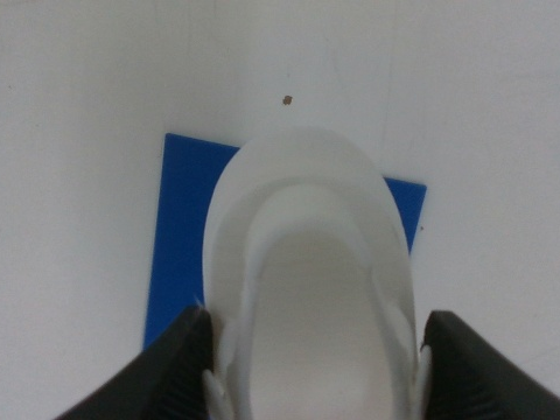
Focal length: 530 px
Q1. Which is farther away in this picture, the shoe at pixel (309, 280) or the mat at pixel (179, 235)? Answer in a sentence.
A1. The mat sits farther back.

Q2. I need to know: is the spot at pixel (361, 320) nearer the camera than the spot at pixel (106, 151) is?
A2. yes

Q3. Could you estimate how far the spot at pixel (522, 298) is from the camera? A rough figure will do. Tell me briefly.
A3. Approximately 21 cm.

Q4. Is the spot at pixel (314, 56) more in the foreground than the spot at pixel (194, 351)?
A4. no

